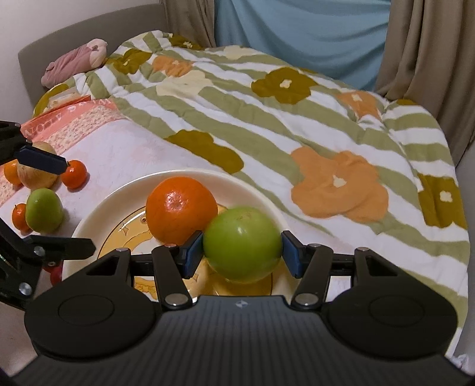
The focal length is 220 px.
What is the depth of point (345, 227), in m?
0.434
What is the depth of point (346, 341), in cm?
3.8
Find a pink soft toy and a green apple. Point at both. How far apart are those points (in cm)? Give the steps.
Pink soft toy: pixel (88, 56), depth ~ 78.1 cm
Green apple: pixel (241, 240), depth ~ 11.7 cm
Difference across the image ~ 101.2 cm
Depth difference = 78.1 - 11.7 = 66.4 cm
Total distance = sqrt(difference across the image**2 + depth difference**2) = sqrt(101.2**2 + 66.4**2) = 121.0 cm
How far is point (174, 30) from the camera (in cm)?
135.5
